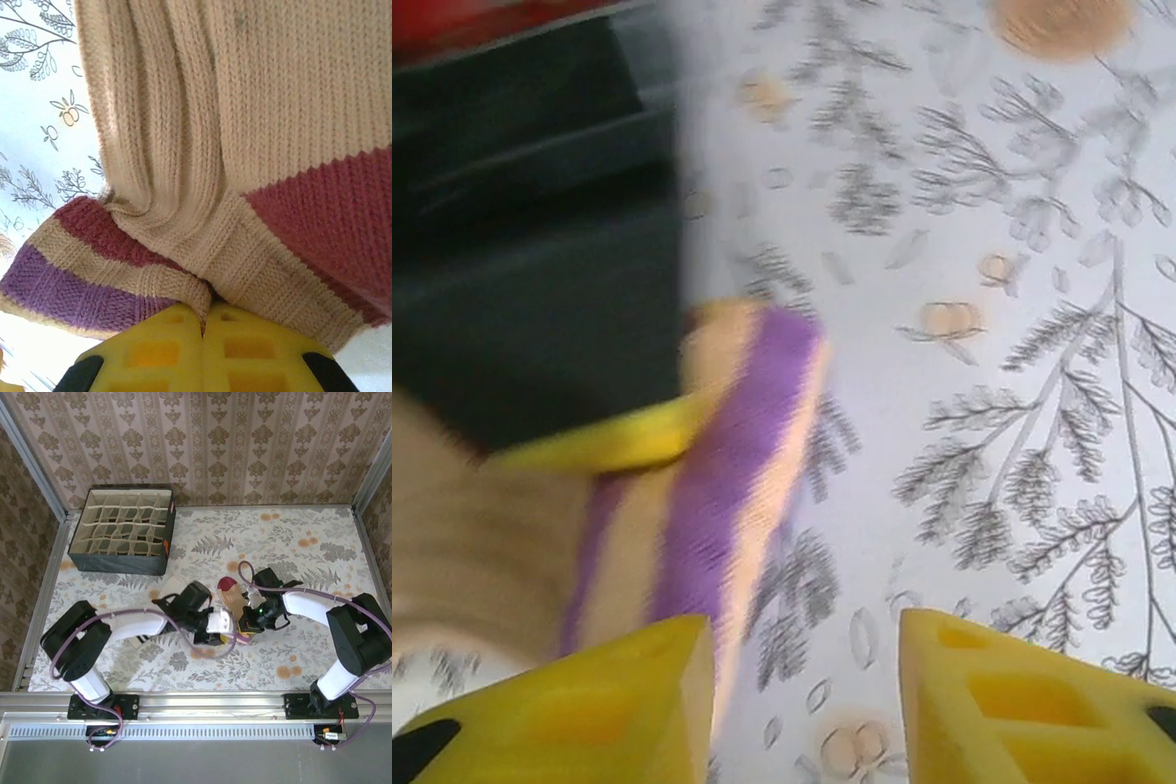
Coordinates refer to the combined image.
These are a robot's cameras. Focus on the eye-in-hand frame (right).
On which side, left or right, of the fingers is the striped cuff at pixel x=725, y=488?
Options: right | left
left
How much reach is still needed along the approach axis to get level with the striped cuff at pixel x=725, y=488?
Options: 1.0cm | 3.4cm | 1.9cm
3.4cm
